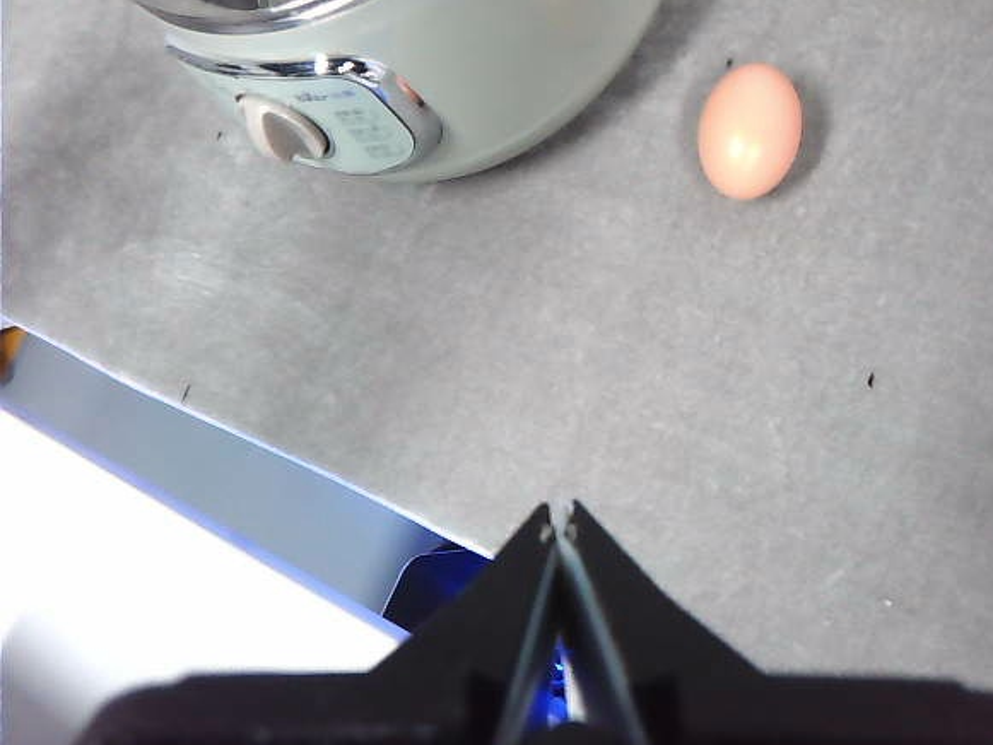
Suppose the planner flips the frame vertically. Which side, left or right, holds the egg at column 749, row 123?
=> right
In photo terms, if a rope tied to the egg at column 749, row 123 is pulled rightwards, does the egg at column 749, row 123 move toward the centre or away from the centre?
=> away from the centre
